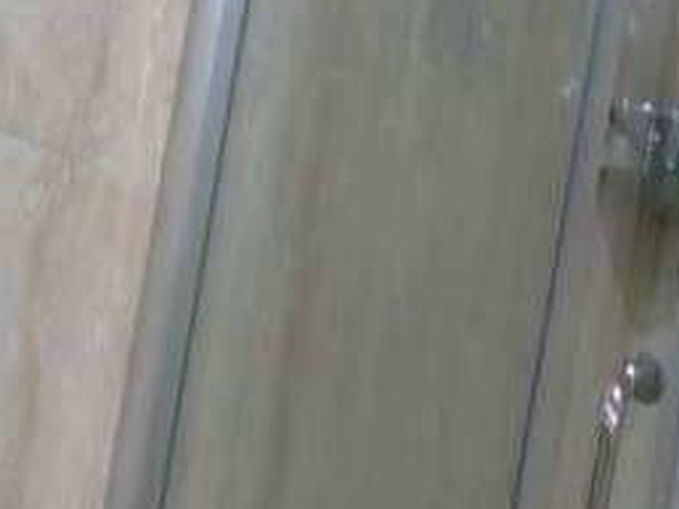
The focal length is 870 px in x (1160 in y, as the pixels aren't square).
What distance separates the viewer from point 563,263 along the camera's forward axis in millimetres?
491

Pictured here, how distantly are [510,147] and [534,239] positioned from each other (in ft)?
0.170

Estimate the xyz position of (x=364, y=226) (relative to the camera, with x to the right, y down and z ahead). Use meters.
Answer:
(0.021, -0.014, 0.633)

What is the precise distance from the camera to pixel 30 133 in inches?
26.67

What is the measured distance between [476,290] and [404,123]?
0.124 m

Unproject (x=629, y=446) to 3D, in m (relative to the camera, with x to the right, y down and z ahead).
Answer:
(0.161, 0.079, 0.455)

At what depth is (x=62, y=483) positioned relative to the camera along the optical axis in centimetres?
70.4

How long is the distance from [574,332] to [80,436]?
0.414m

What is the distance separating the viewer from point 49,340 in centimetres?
69.3

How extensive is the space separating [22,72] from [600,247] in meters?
0.427

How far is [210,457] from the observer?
0.711 metres

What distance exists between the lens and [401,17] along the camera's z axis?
0.646 metres

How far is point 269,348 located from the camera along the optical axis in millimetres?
688

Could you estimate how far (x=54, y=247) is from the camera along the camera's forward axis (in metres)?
0.692

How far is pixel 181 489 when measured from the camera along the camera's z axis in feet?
2.353

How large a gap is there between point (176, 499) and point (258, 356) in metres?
0.115

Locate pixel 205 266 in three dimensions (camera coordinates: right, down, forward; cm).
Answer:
(-10.5, 1.0, 74.0)
